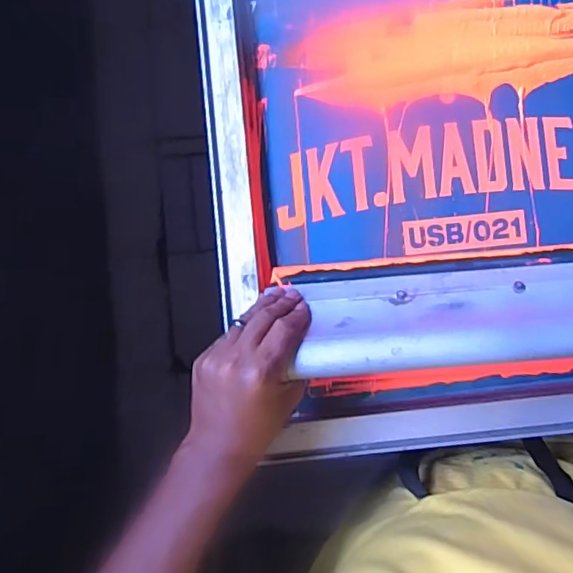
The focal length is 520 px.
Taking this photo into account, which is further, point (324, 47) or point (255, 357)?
point (324, 47)

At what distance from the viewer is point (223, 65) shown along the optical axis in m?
0.489

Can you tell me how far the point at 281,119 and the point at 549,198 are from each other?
27.4cm

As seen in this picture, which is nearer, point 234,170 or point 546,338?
point 546,338

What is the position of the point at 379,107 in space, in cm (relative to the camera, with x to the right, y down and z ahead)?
(8.9, -17.5, 48.0)

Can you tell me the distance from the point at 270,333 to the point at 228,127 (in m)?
0.206

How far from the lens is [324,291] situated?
468 mm

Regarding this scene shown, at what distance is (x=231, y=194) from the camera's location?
0.498 m

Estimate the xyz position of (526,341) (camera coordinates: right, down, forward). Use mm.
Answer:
(183, 43, 373)

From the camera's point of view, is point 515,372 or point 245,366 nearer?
point 245,366

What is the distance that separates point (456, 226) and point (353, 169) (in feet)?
0.374

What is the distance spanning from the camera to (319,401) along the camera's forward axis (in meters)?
0.511

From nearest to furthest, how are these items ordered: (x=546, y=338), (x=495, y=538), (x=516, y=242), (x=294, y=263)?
(x=495, y=538), (x=546, y=338), (x=516, y=242), (x=294, y=263)

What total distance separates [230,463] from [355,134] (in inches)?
12.01

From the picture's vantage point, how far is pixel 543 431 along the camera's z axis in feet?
1.473

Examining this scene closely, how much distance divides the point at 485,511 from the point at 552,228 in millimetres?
255

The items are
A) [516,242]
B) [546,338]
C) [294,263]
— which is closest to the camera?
[546,338]

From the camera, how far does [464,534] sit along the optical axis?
1.169 ft

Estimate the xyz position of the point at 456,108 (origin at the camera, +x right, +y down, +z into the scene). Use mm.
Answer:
(162, -172, 461)

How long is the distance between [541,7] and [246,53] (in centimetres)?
29.1

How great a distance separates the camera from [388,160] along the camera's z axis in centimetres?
48.3

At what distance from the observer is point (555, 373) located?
458 millimetres

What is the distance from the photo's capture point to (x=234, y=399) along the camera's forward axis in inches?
15.63
